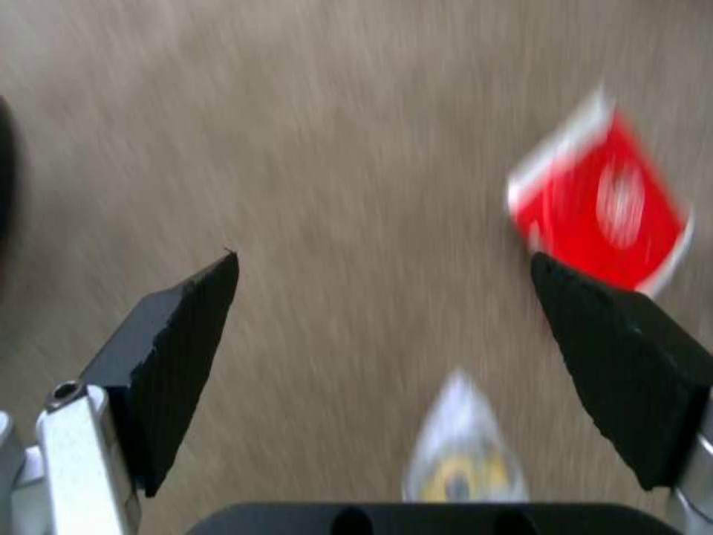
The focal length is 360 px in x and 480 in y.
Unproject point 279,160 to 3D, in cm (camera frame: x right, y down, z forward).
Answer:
(-7.0, -7.2, 32.4)

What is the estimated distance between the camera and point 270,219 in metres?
0.301

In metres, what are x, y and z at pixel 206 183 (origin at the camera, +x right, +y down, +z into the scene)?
(-0.135, -0.056, 0.317)

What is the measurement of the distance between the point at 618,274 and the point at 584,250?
0.084 ft

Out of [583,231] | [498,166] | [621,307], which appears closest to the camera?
[621,307]

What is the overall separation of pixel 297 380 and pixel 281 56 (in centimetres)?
26.3

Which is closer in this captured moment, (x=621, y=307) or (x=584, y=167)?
(x=621, y=307)

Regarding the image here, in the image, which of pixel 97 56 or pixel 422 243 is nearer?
pixel 422 243

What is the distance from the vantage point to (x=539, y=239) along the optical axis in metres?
0.240

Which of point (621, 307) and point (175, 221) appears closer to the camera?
point (621, 307)

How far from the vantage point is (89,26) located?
404 mm

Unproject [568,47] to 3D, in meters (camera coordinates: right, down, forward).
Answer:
(0.227, -0.176, 0.375)

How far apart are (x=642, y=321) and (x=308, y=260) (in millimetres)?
229

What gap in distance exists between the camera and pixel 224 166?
0.323 metres

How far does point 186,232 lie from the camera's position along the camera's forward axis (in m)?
0.298

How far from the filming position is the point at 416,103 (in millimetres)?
348

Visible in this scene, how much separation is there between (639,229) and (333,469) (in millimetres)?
242

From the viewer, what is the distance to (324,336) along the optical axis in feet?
0.859

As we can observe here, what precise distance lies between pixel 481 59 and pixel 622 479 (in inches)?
12.03

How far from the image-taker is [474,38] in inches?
15.08

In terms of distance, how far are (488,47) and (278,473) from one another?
1.205 feet

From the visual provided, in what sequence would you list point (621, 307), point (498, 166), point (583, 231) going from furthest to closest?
point (498, 166) > point (583, 231) > point (621, 307)

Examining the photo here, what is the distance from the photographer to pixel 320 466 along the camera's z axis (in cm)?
23.0
